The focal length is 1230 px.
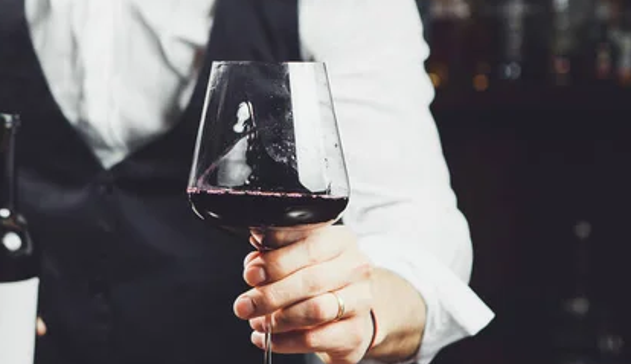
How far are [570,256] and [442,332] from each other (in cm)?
108

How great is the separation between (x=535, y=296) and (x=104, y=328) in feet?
3.17

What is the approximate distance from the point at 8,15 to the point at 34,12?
0.06 meters

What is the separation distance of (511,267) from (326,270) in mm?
1415

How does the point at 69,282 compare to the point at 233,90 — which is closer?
the point at 233,90

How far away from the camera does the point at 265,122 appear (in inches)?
37.8

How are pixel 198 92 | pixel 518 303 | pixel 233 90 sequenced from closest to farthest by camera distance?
pixel 233 90
pixel 198 92
pixel 518 303

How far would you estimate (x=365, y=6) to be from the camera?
1.84m

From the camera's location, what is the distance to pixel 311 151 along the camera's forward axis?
0.97m

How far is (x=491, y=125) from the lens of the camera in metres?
2.45

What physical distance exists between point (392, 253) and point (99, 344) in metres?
0.56

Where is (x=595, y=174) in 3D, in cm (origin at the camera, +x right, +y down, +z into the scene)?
(56, -2, 249)

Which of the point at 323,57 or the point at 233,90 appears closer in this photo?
the point at 233,90

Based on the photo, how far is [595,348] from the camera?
2.40m

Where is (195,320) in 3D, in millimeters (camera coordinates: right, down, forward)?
(-175, 203, 1791)

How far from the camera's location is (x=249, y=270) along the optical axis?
3.43 ft

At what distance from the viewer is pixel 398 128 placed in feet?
5.75

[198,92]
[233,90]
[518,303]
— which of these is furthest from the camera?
[518,303]

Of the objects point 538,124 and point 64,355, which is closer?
point 64,355

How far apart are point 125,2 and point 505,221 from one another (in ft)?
3.16

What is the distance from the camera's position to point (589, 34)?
2.41m

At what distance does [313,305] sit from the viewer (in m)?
1.07

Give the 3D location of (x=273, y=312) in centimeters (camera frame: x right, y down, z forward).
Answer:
(-4, 11, 106)
